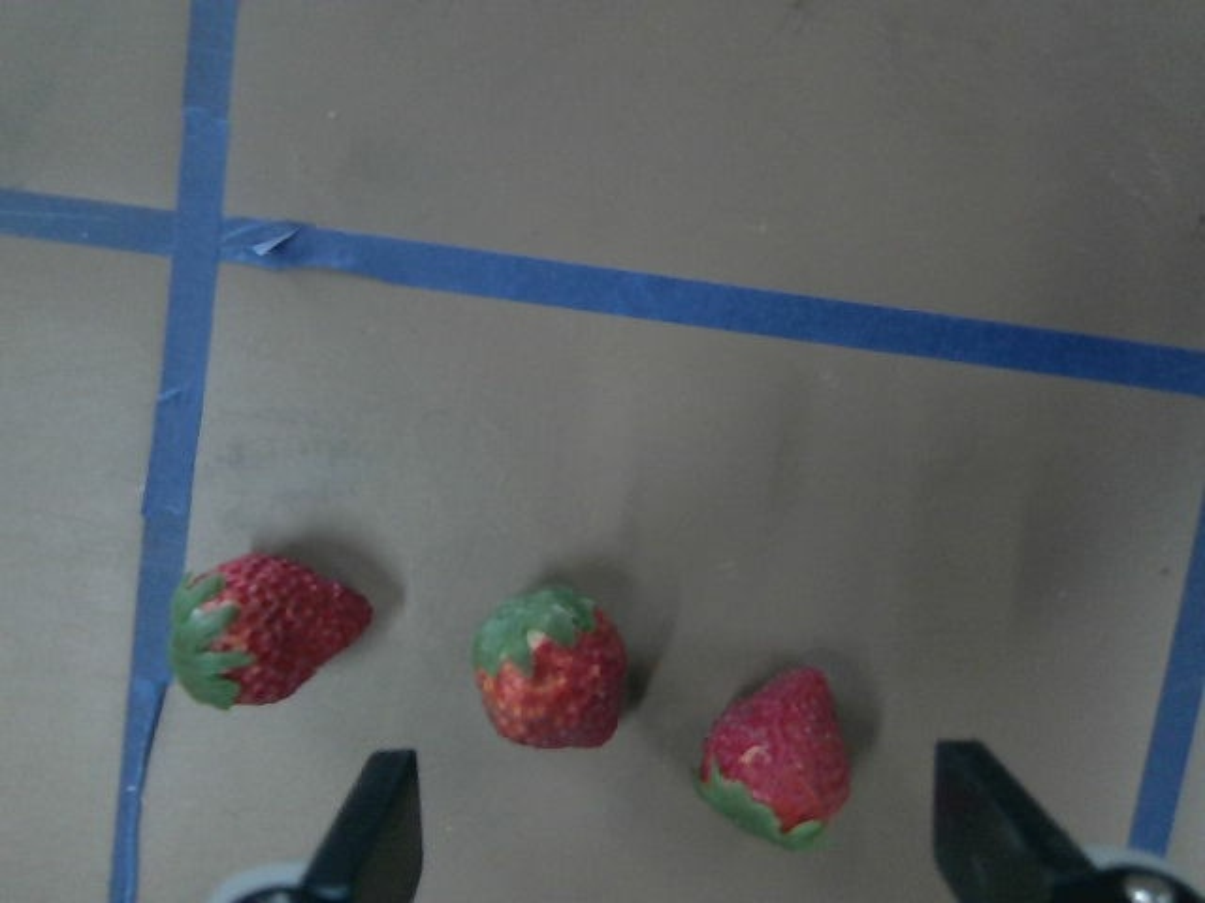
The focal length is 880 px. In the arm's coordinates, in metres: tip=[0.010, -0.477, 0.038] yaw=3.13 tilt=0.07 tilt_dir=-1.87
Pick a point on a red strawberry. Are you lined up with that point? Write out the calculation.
Red strawberry: pixel (257, 621)
Spot straight below the gripper: (656, 695)
Offset right in the image ≈ -0.080 m
Offset up in the image ≈ 0.026 m
Image right, in the arm's axes = (cos(yaw), sin(yaw)) = (cos(3.13), sin(3.13)) = (-1.000, 0.012)
Image up, in the arm's axes = (-sin(yaw), cos(yaw)) = (-0.012, -1.000)
Move = offset right × image right + offset up × image up = -0.080 × (-1.000, 0.012) + 0.026 × (-0.012, -1.000) = (0.080, -0.027) m
Goal = tip + move = (0.010, -0.477) + (0.080, -0.027) = (0.090, -0.504) m
Length of the move = √(0.080² + (-0.027)²) = 0.084 m
Lined up (within 0.02 m)? 0.084 ≥ 0.02, so no
